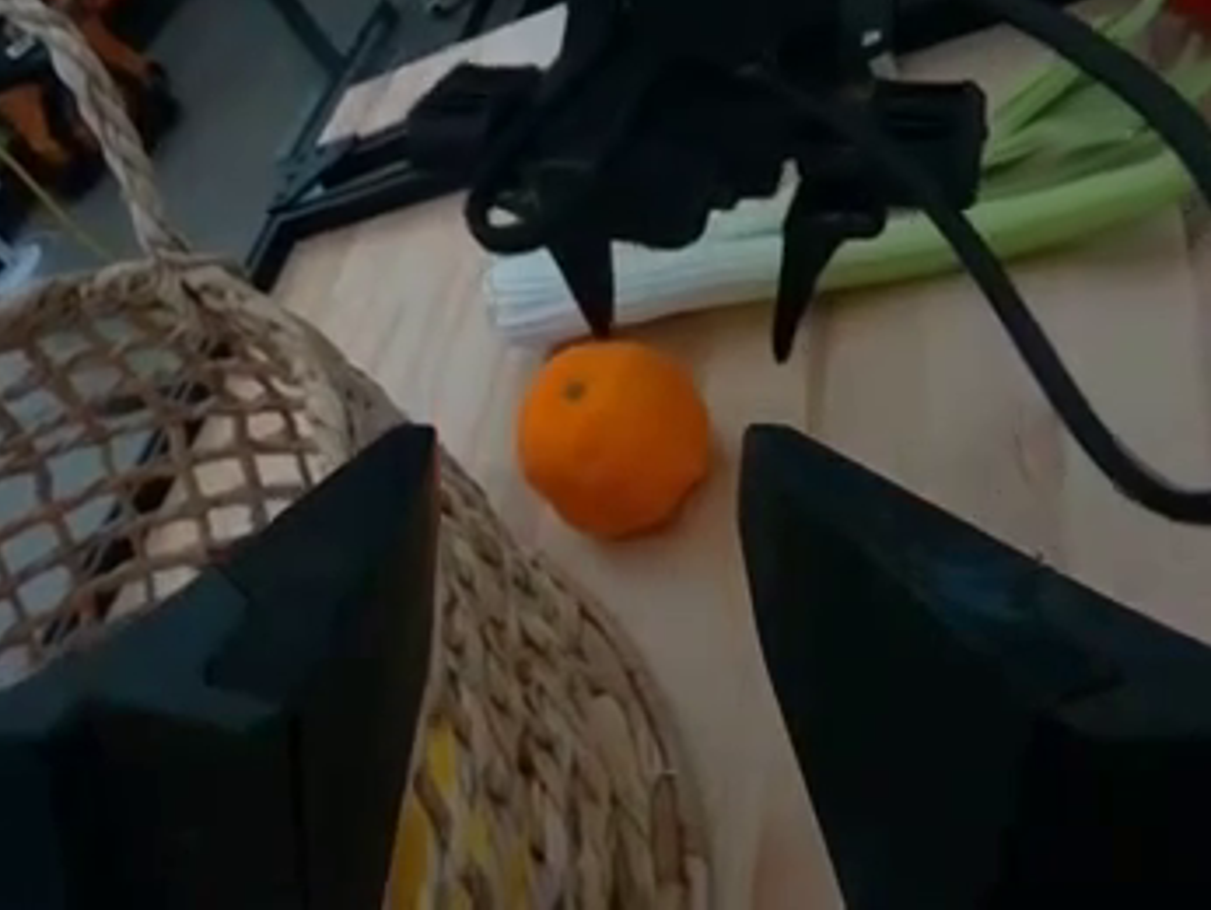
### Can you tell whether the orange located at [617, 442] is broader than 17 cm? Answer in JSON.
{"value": false}

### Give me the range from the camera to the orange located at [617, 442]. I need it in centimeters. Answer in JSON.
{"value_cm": 42.1}

